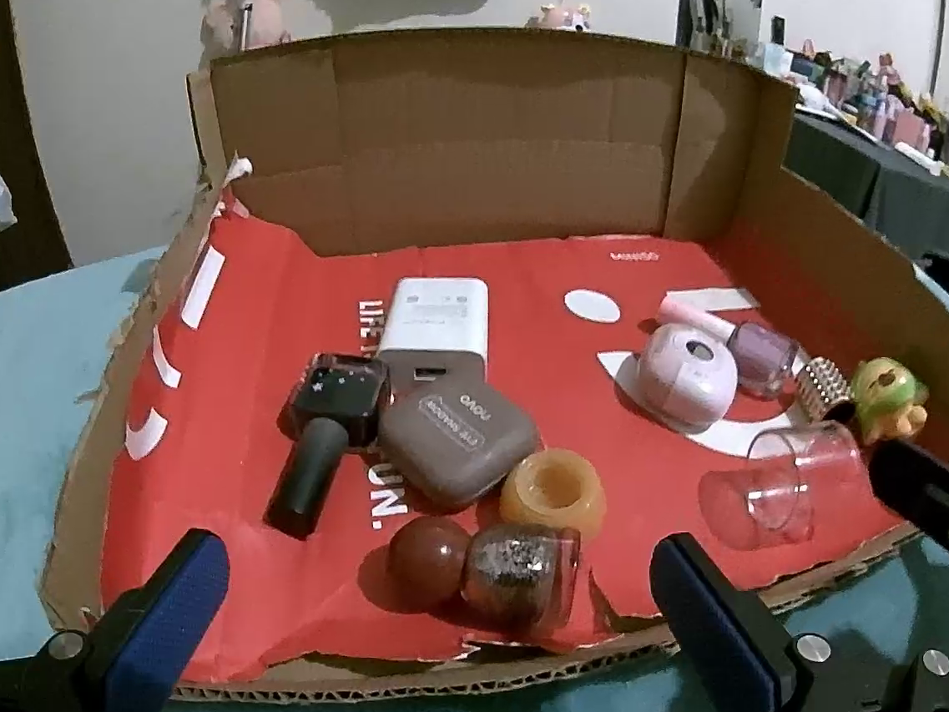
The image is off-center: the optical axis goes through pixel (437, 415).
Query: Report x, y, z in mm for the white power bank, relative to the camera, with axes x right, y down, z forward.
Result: (1, -25, 211)
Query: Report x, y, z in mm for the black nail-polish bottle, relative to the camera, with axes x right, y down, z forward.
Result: (-38, 15, 178)
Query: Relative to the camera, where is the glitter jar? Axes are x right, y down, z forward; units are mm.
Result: (23, 50, 131)
